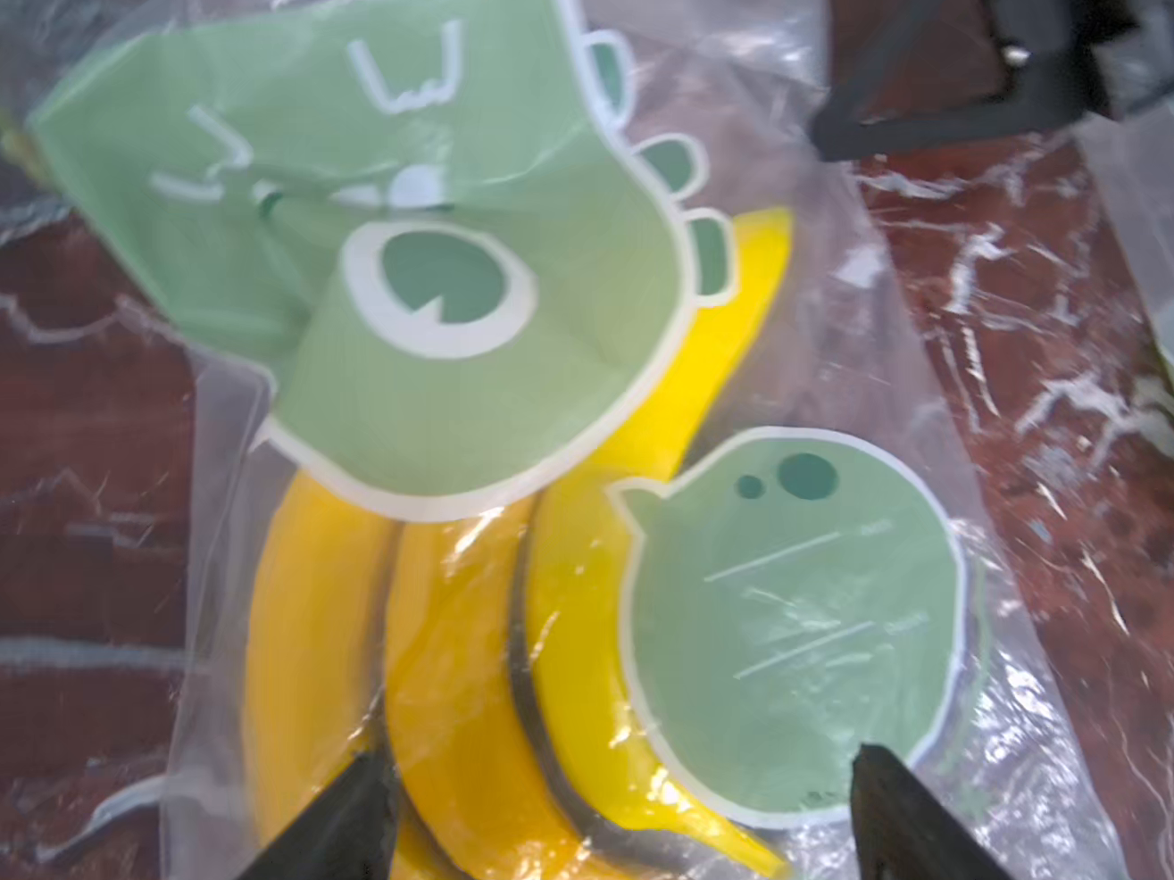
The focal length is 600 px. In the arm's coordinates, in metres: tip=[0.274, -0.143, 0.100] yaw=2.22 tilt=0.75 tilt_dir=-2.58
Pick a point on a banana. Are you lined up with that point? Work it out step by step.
Banana: at (581, 540)
Where the gripper would land, going straight down: (602, 717)
Error right in the image ≈ -0.007 m
Error up in the image ≈ 0.043 m
Image right, in the arm's axes = (cos(yaw), sin(yaw)) = (cos(2.22), sin(2.22)) = (-0.605, 0.797)
Image up, in the arm's axes = (-sin(yaw), cos(yaw)) = (-0.797, -0.605)
Move = error right × image right + error up × image up = -0.007 × (-0.605, 0.797) + 0.043 × (-0.797, -0.605) = (-0.030, -0.032) m
Goal = tip + move = (0.274, -0.143) + (-0.030, -0.032) = (0.244, -0.175) m
Length of the move = √((-0.030)² + (-0.032)²) = 0.044 m
Lined up (within 0.02 m)? 0.044 ≥ 0.02, so no
